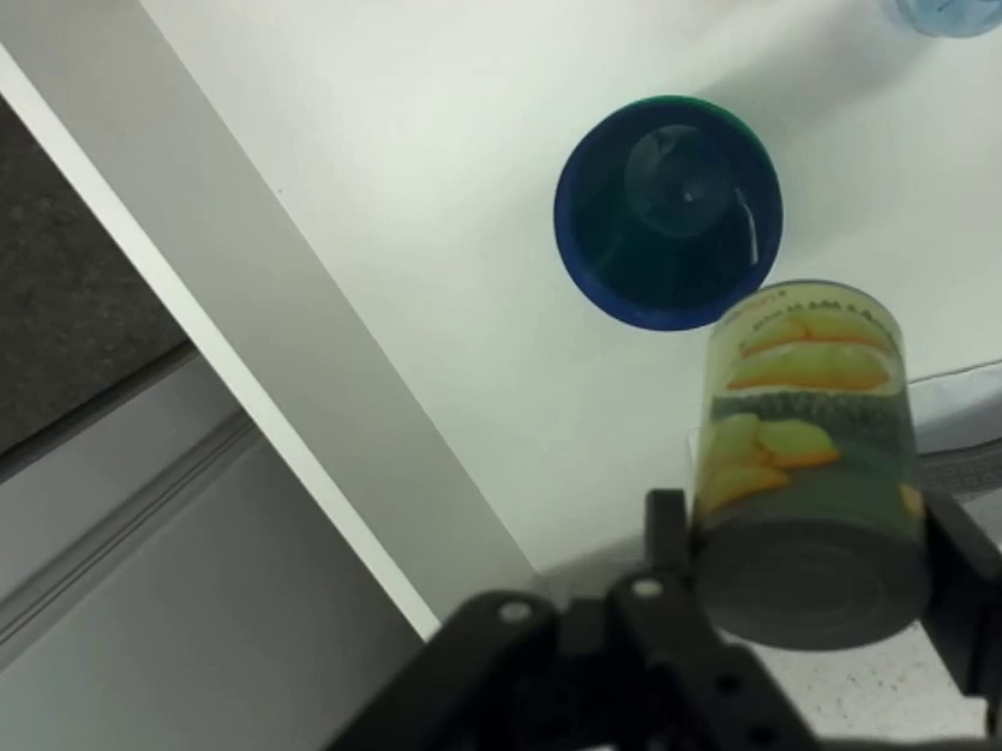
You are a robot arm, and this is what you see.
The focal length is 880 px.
how long the small yellow-green can at <809, 502> is?
7.3 centimeters.

teleop here, will the small yellow-green can at <809, 502> fit between the pads at 9.8 centimeters open?
Yes.

depth of the small yellow-green can at <809, 502>
14.4 centimeters.

